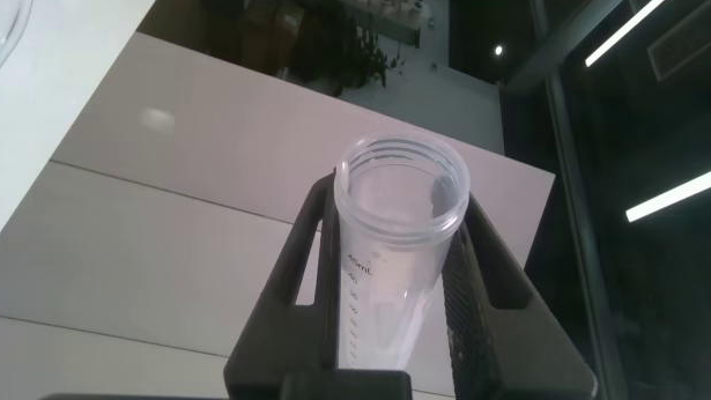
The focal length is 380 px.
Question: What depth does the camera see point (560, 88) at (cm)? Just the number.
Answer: 415.8

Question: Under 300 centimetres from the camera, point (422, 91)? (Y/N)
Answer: N.

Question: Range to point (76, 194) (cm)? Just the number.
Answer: 95.1

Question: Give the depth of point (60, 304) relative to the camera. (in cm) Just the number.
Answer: 83.0

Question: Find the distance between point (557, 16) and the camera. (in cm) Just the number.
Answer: 400.2

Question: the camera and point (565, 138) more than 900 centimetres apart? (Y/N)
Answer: N.

